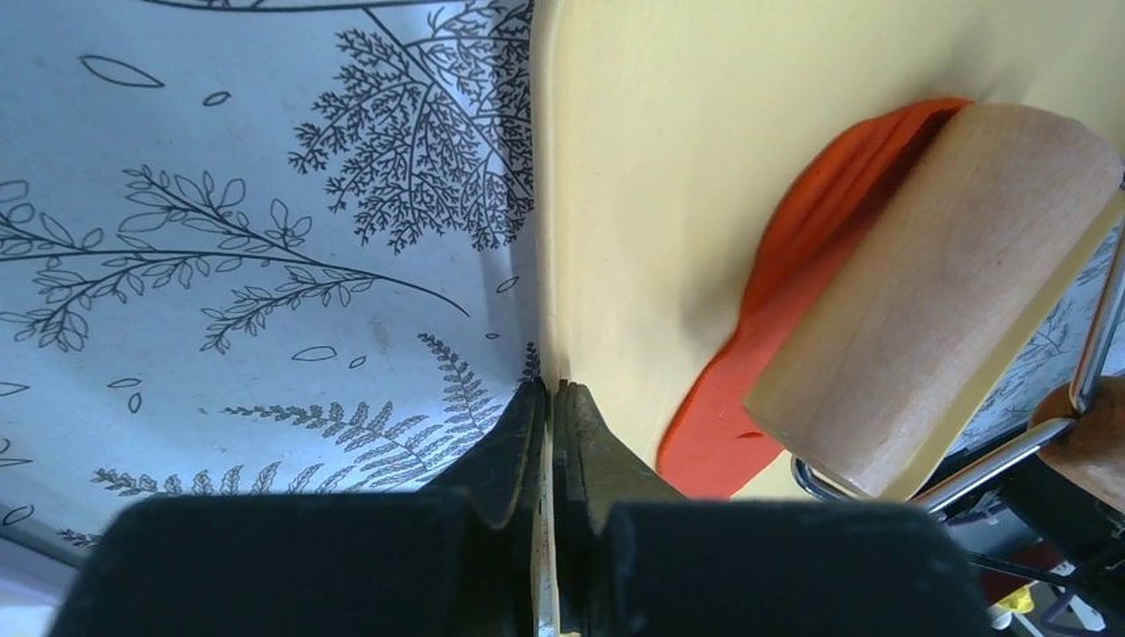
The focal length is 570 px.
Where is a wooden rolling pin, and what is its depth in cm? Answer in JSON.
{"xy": [1014, 182], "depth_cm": 12.4}
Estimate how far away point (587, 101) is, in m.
0.11
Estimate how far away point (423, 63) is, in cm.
9.4
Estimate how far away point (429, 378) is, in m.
0.14
